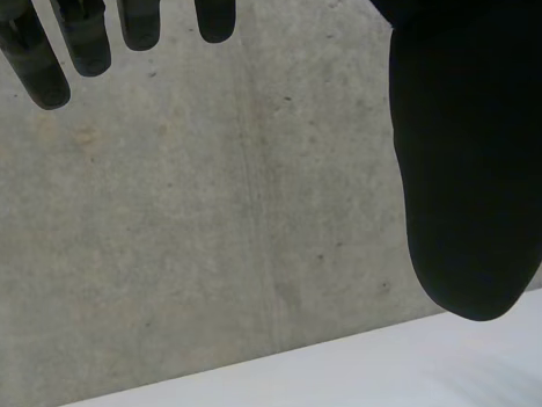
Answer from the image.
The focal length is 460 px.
Input: From this vantage point, how far off is the spot at pixel <410, 400>?
1) 13.6 inches
2) 42.3 inches
3) 7.7 inches
4) 24.0 inches
Output: 4
Input: Find the real distance, not the image one, between the spot at pixel <412, 317> and the spot at pixel <243, 373>.
1) 13.4 inches
2) 33.9 inches
3) 21.3 inches
Output: 1
Input: Let me know the depth of the spot at pixel <412, 317>.
1) 33.9 inches
2) 22.3 inches
3) 9.6 inches
4) 14.7 inches
Output: 1
Input: Tell me the distance from the viewpoint to the spot at pixel <121, 213>.
1) 87.1 inches
2) 48.8 inches
3) 15.3 inches
4) 27.3 inches
Output: 4
